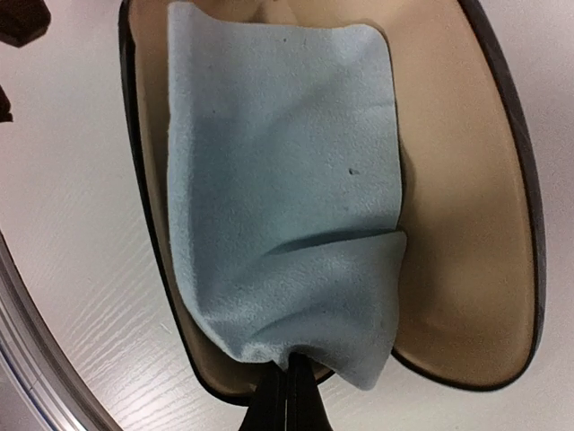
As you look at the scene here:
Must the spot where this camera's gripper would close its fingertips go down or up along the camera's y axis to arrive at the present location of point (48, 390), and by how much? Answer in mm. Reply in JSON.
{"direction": "down", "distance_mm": 86}

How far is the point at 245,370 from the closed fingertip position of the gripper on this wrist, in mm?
11

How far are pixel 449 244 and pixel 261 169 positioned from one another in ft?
0.213

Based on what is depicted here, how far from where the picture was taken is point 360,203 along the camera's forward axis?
93 mm

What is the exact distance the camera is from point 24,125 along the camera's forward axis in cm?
15.6

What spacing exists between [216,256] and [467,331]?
0.090 metres

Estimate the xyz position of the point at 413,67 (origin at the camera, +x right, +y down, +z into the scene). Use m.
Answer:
(0.043, -0.048, 0.085)

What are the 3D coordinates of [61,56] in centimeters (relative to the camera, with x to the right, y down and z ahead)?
(-13.7, -10.0, 14.1)

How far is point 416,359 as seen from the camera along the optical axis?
101 millimetres

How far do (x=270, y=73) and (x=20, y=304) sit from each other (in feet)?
0.833

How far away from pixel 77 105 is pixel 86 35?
44 millimetres

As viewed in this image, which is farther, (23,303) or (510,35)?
(23,303)

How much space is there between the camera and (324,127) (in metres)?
0.093

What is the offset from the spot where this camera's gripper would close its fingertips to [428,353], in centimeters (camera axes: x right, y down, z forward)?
(5.6, -0.1, 0.5)

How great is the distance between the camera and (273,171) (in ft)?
0.306

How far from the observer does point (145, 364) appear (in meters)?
0.146

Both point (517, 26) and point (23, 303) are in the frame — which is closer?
point (517, 26)

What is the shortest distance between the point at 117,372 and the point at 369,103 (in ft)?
0.635

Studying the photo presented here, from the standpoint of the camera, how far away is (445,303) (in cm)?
9.3

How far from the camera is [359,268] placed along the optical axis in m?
0.086

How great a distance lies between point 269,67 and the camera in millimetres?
91

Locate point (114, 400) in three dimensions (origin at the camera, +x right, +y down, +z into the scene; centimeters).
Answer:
(-11.2, 12.4, 16.1)

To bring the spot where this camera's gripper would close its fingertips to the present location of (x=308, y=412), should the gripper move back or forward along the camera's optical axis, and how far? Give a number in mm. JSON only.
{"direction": "back", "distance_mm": 31}

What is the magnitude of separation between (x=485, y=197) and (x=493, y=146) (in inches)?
0.66
